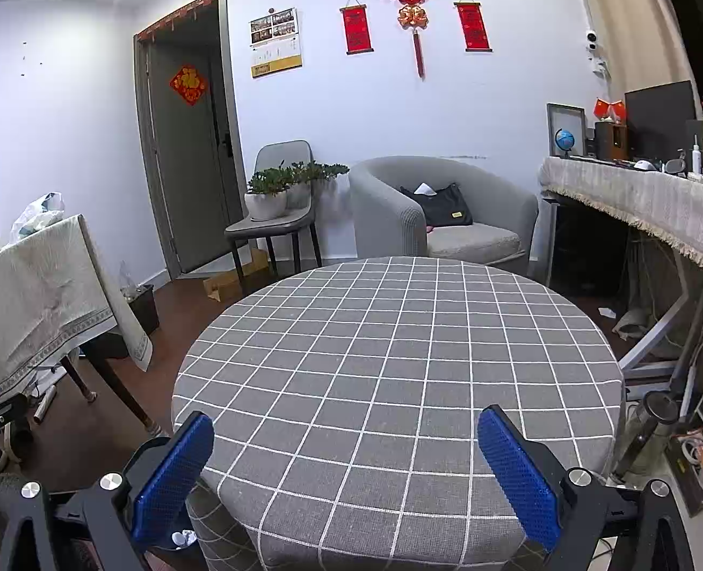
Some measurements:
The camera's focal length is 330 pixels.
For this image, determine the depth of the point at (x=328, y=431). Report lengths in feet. 0.8 ft
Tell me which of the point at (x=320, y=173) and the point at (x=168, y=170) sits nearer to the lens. The point at (x=320, y=173)
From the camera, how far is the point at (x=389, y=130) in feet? 5.4 ft
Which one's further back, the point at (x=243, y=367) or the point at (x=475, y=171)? The point at (x=475, y=171)
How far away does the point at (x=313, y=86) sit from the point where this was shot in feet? 5.3 ft
